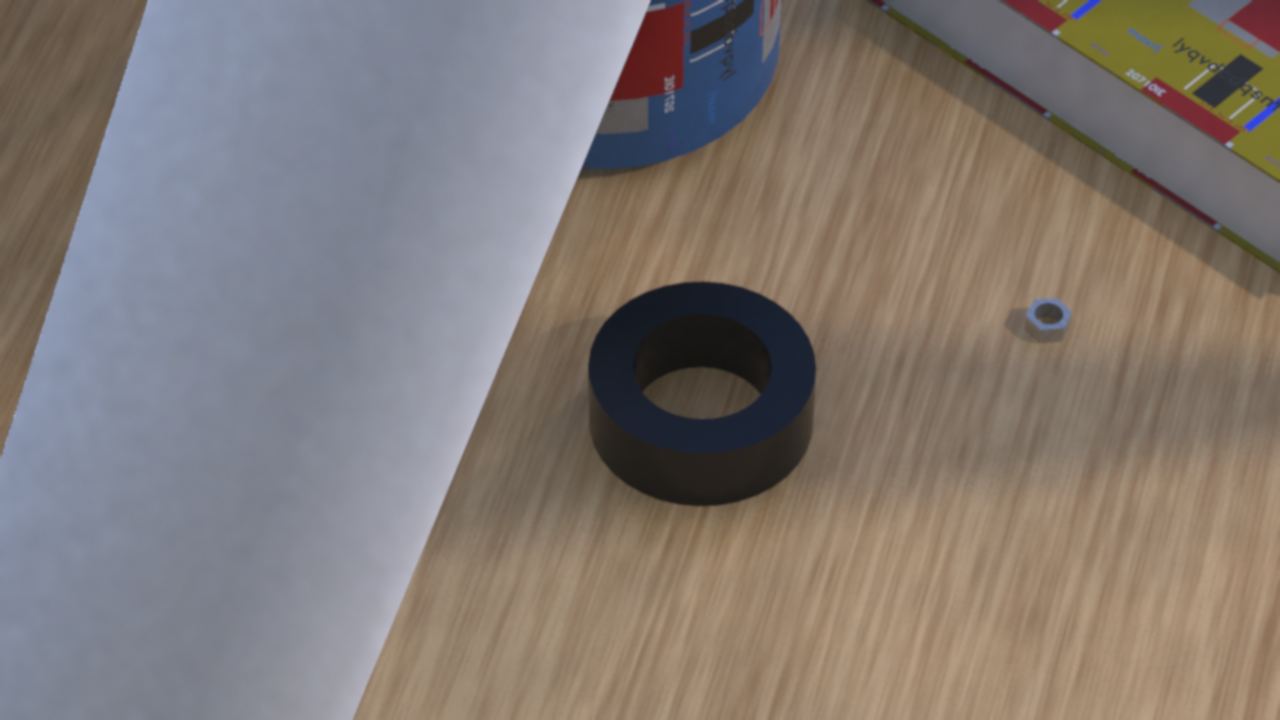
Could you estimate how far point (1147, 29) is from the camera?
1088 millimetres

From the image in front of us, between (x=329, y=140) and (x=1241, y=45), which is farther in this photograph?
(x=1241, y=45)

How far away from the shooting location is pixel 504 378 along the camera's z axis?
105.2 cm

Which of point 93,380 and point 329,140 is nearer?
point 329,140

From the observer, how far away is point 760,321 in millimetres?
1039

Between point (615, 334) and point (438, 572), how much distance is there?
7.1 cm

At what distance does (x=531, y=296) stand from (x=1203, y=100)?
0.17 m

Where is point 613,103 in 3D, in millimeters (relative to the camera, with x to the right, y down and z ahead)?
(-6, -61, 1072)

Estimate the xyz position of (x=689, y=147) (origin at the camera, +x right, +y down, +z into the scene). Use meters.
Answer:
(0.012, -0.052, 1.091)

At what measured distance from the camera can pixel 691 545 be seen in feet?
3.35

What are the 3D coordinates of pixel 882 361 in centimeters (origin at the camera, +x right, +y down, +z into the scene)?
(5.7, 0.0, 105.6)

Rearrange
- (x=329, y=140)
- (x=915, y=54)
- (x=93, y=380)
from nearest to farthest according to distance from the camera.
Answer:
(x=329, y=140)
(x=93, y=380)
(x=915, y=54)

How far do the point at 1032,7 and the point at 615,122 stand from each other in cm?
10.7

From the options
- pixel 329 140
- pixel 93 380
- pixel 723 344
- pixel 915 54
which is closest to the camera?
pixel 329 140

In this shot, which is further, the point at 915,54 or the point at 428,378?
the point at 915,54

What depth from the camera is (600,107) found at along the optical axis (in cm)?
67.8

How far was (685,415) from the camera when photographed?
1045 mm

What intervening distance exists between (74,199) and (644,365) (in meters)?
0.15

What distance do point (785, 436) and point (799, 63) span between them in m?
0.14

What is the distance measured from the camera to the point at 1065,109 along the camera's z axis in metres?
1.10

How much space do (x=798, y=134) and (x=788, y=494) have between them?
0.377 feet

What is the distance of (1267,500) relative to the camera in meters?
1.03

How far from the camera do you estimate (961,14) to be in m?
1.11
